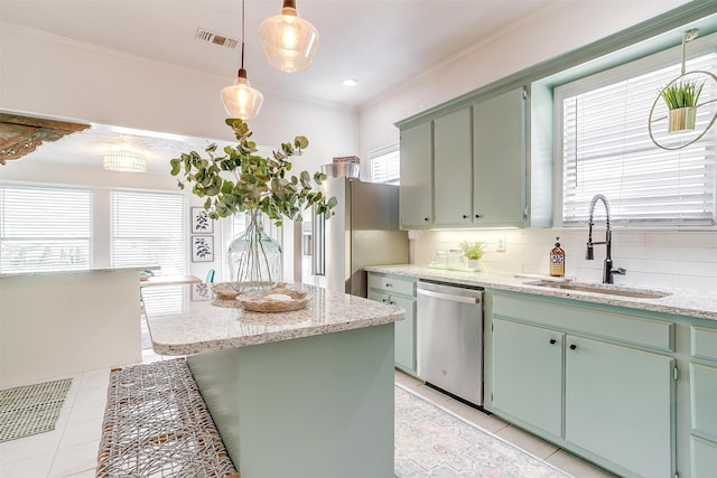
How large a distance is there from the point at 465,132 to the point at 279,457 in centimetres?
262

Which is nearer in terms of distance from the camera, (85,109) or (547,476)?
(547,476)

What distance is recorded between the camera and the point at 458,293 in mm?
2561

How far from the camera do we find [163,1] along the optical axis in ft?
8.16

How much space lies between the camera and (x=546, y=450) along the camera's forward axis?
2.04m

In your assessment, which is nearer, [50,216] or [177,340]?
[177,340]

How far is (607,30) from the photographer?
228cm

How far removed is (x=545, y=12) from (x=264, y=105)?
9.22 ft

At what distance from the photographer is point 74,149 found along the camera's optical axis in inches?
193

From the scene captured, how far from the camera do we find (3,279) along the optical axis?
3119 mm

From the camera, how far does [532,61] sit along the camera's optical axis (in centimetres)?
271

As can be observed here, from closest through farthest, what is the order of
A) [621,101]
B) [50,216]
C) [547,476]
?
[547,476] < [621,101] < [50,216]

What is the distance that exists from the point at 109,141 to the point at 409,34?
416cm

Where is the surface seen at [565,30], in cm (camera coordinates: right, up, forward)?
(149, 150, 251)

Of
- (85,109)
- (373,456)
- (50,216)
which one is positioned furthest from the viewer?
(50,216)

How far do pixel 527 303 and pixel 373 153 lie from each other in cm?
285

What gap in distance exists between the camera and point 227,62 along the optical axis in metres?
3.38

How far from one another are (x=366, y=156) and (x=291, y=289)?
3188 mm

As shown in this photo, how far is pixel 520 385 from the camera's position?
219cm

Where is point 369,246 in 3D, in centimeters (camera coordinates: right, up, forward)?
(11, -8, 358)

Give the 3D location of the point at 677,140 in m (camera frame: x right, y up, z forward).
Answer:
(1.82, 0.56, 1.99)

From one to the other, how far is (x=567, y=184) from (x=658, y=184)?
53 centimetres

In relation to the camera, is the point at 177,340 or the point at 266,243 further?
the point at 266,243
